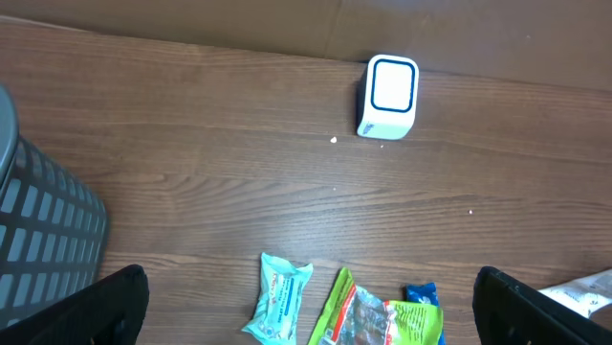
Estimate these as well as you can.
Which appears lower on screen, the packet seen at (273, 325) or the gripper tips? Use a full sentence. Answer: In the image, the packet seen at (273, 325) appears lower than the gripper tips.
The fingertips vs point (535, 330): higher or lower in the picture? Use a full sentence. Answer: In the picture, the fingertips appear higher than point (535, 330).
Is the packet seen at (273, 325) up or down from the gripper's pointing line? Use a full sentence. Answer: To aim directly at the packet seen at (273, 325), the end effector must shift, in its own frame, down.
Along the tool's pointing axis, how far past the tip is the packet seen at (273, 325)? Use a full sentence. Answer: The approach-axis offset between the TCP and the packet seen at (273, 325) is 8.5 in.
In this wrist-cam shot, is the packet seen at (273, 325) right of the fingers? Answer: no
